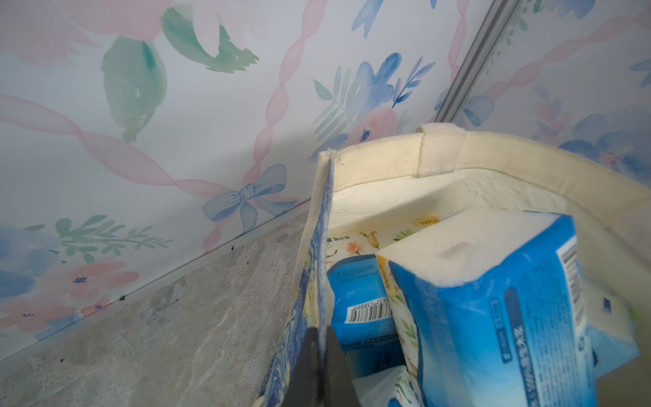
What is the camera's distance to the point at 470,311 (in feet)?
0.313

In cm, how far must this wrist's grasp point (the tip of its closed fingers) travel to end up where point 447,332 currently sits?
5.8

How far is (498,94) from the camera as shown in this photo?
47.5 cm

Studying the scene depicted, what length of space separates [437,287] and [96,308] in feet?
1.508

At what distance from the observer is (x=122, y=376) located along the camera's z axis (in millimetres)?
291

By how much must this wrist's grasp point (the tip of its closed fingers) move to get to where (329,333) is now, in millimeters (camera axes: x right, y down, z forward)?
(3, -5, -8)

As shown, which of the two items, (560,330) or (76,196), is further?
(76,196)

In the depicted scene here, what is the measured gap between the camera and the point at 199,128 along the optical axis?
10.27 inches

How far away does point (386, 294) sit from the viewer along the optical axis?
0.145 metres

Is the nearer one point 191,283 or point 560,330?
point 560,330

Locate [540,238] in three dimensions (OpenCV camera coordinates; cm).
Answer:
(10.3, 1.4, 10.6)

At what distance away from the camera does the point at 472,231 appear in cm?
12.6

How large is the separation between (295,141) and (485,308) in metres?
0.317

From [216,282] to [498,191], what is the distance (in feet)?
1.257

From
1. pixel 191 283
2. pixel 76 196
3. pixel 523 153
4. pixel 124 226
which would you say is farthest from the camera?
pixel 191 283

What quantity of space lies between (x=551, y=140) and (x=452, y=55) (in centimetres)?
24.2

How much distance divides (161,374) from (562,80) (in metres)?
0.748

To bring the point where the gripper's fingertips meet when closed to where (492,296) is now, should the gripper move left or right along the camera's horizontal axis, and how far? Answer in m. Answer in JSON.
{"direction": "right", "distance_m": 0.071}

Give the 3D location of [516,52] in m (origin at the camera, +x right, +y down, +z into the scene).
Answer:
(0.365, -0.272, 0.425)

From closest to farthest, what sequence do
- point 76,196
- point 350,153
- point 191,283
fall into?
point 350,153 < point 76,196 < point 191,283

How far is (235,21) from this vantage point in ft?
0.711

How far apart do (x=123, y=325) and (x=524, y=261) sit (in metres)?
0.452

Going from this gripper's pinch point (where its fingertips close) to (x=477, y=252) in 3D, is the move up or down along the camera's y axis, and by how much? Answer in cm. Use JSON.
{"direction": "up", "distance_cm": 3.0}

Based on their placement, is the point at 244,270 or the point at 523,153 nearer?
the point at 523,153

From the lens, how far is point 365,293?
0.487 feet

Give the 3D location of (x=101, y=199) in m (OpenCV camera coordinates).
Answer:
(-0.241, -0.008, 0.250)

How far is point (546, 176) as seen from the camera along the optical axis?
18.4cm
